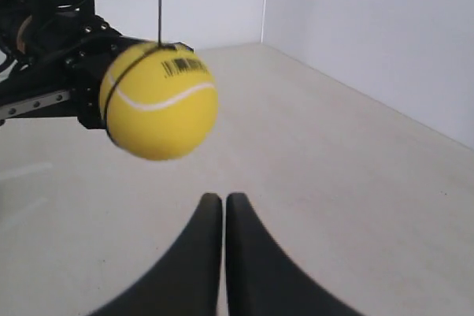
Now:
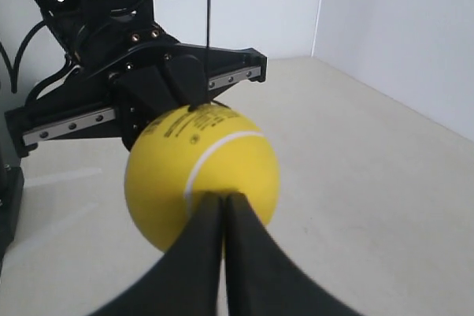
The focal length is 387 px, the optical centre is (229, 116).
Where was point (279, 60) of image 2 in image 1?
[228, 47]
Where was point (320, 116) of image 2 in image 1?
[267, 100]
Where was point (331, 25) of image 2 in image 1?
[277, 12]
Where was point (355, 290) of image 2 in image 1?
[296, 256]
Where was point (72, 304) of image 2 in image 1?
[26, 294]
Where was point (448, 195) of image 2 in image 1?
[380, 166]
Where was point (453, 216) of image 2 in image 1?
[384, 184]
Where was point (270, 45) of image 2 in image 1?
[219, 33]
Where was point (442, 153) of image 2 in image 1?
[377, 128]
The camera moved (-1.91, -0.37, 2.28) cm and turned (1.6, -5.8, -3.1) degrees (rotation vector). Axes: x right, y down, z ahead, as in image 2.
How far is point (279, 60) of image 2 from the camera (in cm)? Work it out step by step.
Same point in image 1: (228, 47)
Lens distortion: small
Corrected for the turn = (228, 47) rotated by (-1.6, 5.8, 3.1) degrees = (271, 59)
Shift in x = 271 − 279 = -8 px, too small to triangulate
Estimated depth ≈ 110.6 cm
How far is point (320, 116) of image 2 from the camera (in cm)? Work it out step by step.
Same point in image 1: (267, 100)
Lens distortion: small
Corrected for the turn = (267, 100) rotated by (-1.6, 5.8, 3.1) degrees = (308, 114)
Shift in x = 308 − 320 = -12 px
Pixels from centre = 308 − 229 = 79 px
Depth = (focal length × move right − pixels from centre × move ahead) / shift = (387 × (-1.91) − 79 × 2.28) / (-12) = (-739.17 − 180.12) / (-12) = -919.29 / (-12) = 76.6 cm
